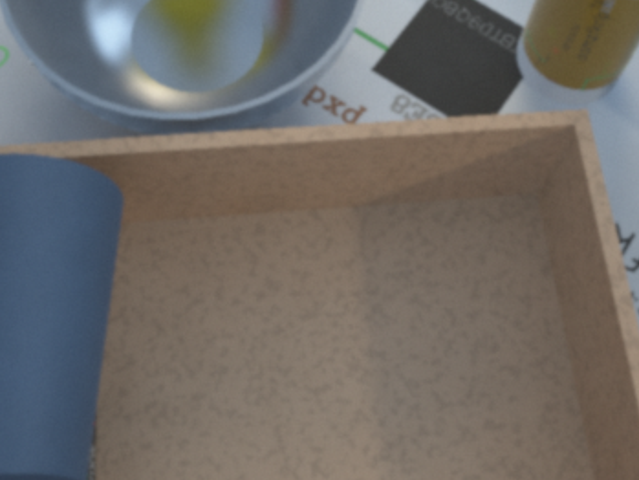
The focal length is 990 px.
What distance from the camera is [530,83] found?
507mm

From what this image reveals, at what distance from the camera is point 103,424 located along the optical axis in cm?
43.6

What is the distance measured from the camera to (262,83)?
495 millimetres

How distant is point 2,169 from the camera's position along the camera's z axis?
0.348m

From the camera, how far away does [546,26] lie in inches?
18.27

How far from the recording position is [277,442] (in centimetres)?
43.5

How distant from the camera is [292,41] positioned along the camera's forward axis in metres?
0.502

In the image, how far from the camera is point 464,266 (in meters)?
0.467
